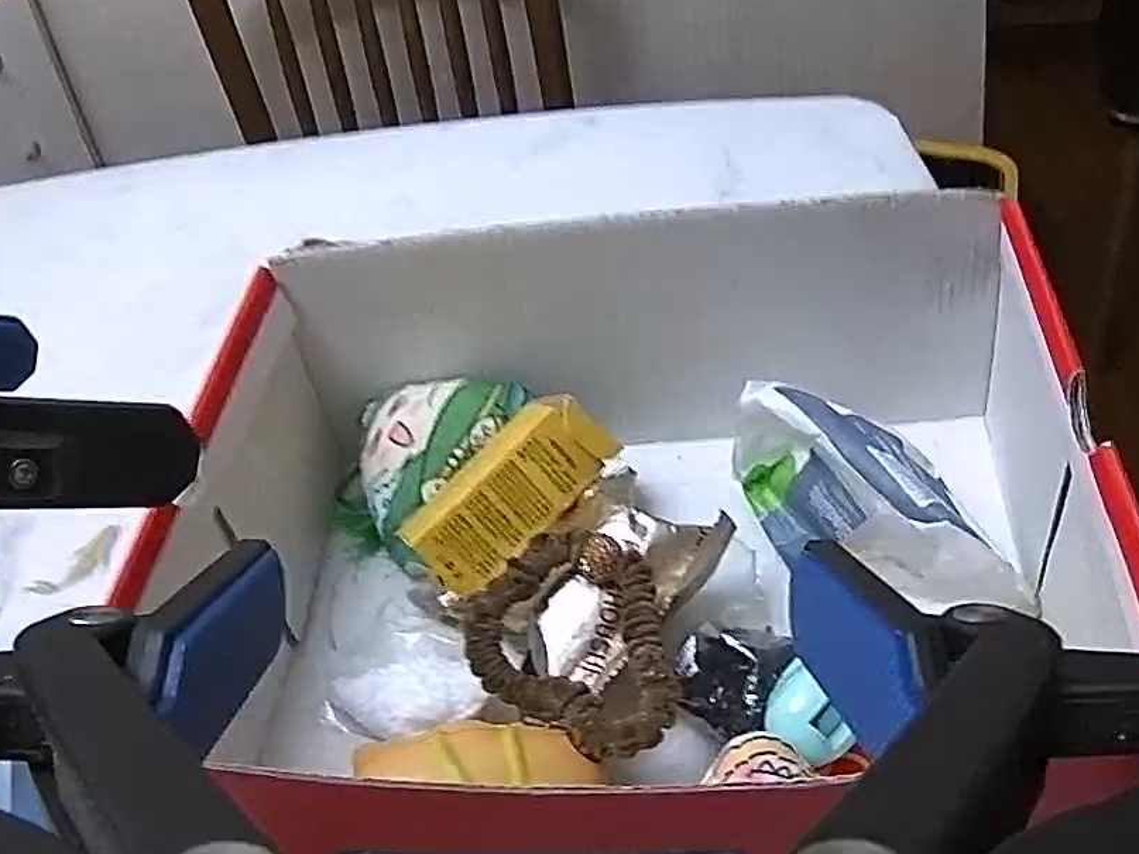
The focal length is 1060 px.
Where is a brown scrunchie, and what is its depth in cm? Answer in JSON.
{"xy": [623, 719], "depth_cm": 29.0}
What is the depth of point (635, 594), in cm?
31.7
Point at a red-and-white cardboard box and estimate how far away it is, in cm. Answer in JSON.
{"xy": [913, 311], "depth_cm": 37.7}
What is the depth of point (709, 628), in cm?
33.0
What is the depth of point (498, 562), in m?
0.359
